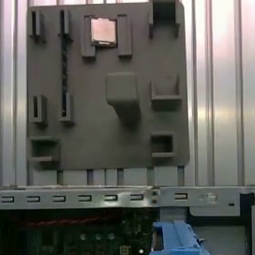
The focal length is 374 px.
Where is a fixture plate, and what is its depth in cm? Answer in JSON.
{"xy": [108, 83], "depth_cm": 34.9}
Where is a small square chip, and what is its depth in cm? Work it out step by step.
Pixel: (104, 32)
Edge pixels: (103, 18), (103, 46)
Span in the image = 46 - 18 = 28 px
True span ≈ 3.7 cm
Distance = focal length · true span / span in the image = 374 · 3.7 / 28 = 49.4 cm
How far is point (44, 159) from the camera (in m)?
0.45
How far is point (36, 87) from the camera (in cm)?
48.9
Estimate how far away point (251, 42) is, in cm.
50.2
